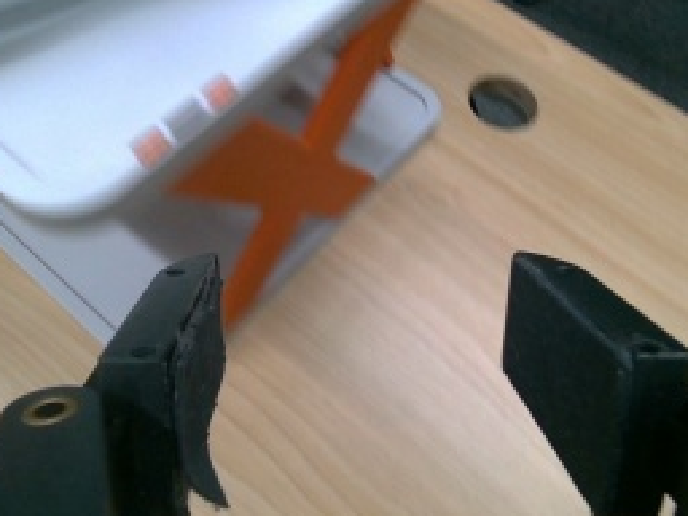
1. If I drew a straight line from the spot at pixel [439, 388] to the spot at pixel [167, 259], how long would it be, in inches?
They're about 6.4 inches apart.
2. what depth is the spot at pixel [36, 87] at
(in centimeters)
16.1 centimeters.
